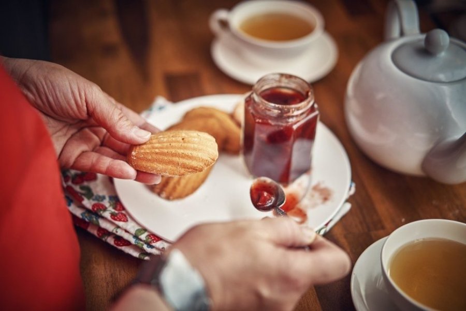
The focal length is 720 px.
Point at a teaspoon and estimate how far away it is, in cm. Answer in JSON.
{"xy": [267, 195], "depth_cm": 58.3}
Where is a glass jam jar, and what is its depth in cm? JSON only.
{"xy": [279, 127], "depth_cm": 59.0}
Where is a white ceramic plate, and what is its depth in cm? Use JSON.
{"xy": [230, 182], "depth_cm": 62.7}
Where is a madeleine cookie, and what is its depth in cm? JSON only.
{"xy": [174, 153], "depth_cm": 57.4}
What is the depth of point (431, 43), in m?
0.575
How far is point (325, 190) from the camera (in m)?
0.611
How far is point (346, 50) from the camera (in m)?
0.793
